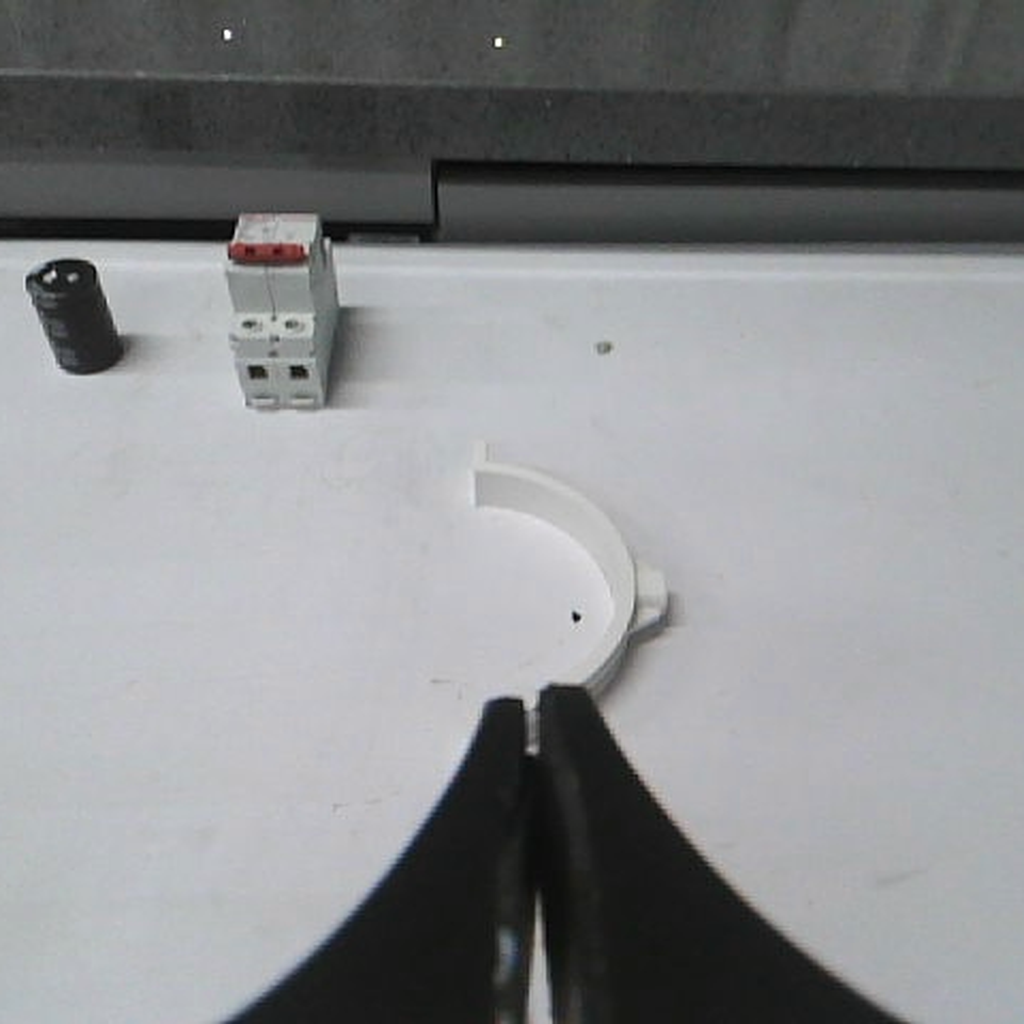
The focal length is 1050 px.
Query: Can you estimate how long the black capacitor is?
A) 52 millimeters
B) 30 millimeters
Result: A
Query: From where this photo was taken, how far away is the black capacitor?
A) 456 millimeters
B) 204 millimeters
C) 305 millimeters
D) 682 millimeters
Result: A
